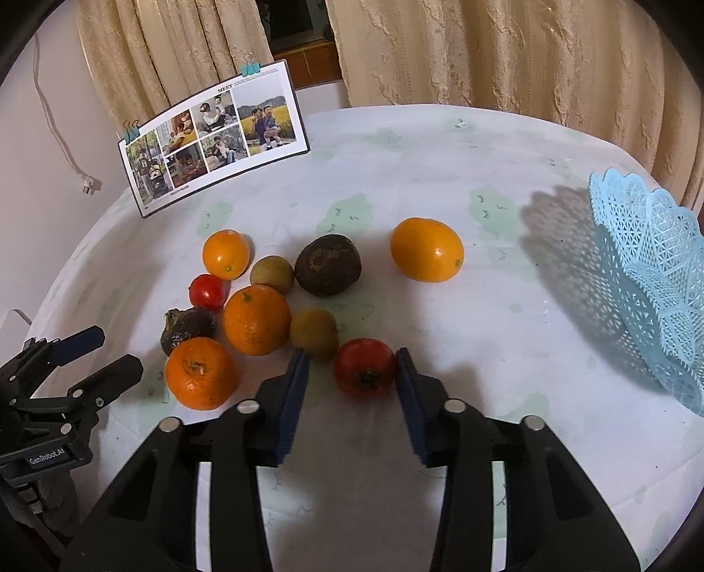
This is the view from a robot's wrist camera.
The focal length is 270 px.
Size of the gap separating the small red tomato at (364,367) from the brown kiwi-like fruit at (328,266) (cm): 4.2
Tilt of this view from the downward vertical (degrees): 41
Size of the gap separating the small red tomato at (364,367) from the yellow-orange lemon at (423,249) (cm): 4.9
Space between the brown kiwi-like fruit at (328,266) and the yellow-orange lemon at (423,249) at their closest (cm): 1.9
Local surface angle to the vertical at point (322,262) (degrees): 75
